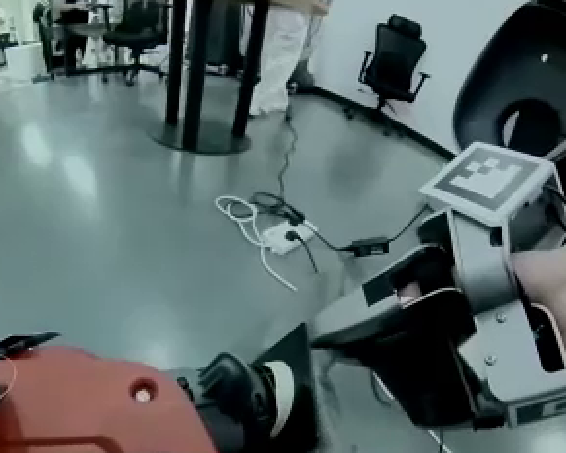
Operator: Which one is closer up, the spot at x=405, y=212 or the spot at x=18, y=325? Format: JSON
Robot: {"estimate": "spot at x=18, y=325"}
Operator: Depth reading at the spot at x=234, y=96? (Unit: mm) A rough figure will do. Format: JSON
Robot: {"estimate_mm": 2783}
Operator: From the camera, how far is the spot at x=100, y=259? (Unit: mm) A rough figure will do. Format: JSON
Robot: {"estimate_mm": 692}
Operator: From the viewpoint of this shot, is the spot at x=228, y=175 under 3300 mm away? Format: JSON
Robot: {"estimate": true}
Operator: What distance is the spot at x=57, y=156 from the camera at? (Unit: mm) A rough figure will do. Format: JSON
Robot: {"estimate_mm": 1103}
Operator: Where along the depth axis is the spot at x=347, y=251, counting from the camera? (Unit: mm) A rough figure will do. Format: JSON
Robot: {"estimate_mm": 1093}
